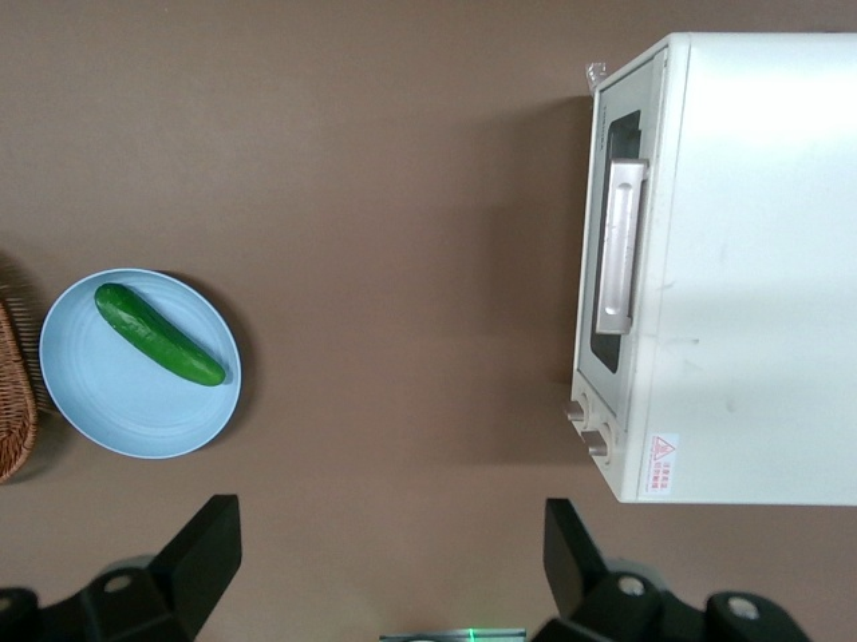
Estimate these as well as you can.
Q: How far does the silver bar handle at (630,173) sit to either side of the jaws?
A: 15.2 cm right to line up with the silver bar handle at (630,173).
Q: How much farther forward along the tool axis is the silver bar handle at (630,173) than the fingertips?
A: The silver bar handle at (630,173) is 24.3 cm ahead.
